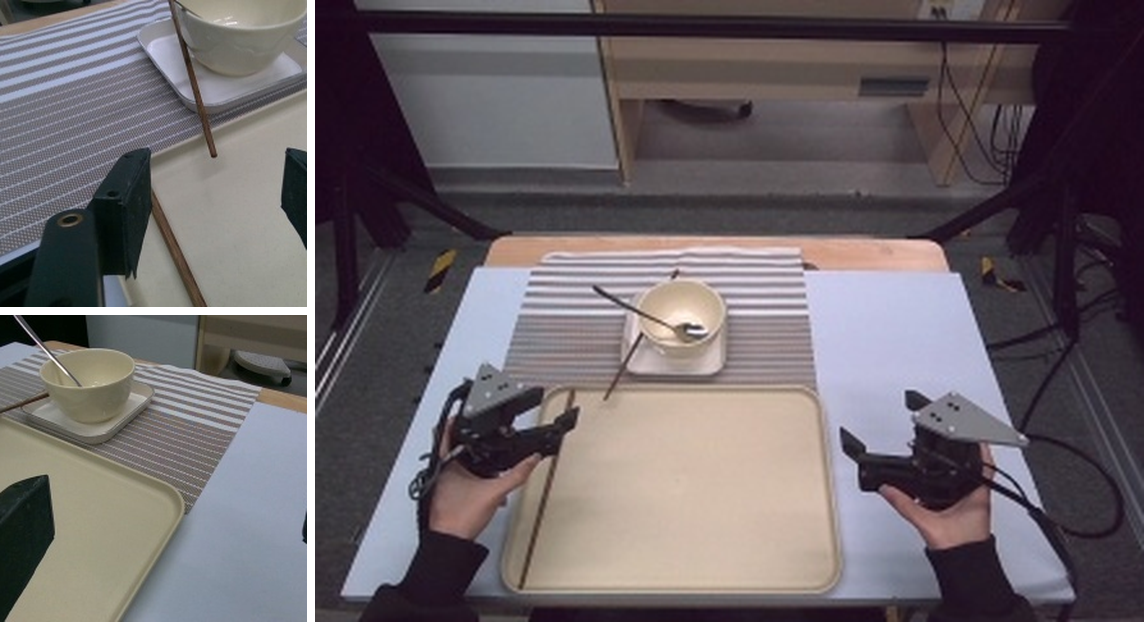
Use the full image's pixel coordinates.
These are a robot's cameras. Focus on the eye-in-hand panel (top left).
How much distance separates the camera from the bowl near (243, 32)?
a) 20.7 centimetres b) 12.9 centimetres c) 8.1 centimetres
a
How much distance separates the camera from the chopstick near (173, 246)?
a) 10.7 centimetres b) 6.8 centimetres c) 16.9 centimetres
c
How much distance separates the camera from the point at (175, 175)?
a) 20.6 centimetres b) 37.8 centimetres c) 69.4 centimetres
a
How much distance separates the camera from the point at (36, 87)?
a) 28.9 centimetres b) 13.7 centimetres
a
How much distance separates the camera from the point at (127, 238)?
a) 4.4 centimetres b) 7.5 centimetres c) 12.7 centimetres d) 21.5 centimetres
b
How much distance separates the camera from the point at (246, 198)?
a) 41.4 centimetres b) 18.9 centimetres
b
